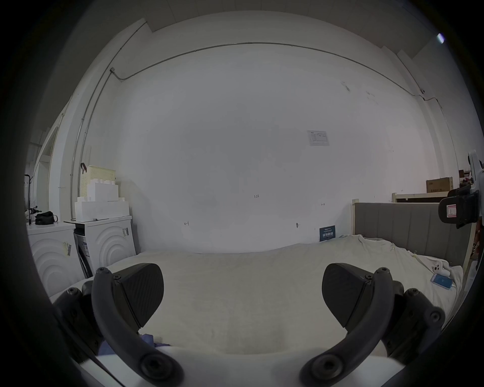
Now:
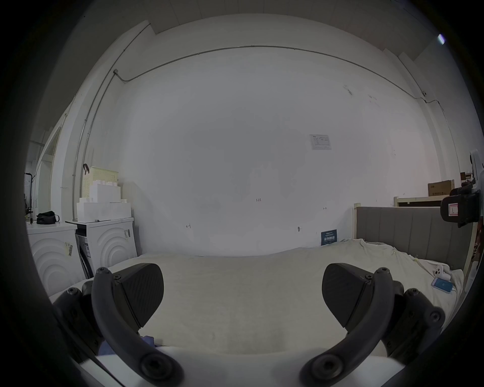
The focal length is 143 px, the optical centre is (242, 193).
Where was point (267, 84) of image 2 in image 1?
[264, 80]
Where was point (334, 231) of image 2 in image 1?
[333, 227]
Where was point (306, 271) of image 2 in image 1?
[305, 267]
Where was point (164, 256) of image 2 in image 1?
[163, 254]
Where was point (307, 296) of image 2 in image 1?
[306, 292]
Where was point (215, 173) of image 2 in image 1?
[213, 169]
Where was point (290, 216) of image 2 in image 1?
[288, 212]
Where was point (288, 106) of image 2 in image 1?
[286, 102]
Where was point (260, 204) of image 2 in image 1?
[258, 200]
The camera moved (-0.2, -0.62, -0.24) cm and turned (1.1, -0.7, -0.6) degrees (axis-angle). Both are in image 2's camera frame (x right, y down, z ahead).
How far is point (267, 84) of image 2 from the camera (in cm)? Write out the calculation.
Match in image 1: (264, 80)
Lens distortion: too large to triangulate
Estimated depth ≈ 127.0 cm
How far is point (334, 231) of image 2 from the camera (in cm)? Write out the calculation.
Match in image 1: (333, 227)
Lens distortion: too large to triangulate
Estimated depth ≈ 114.2 cm
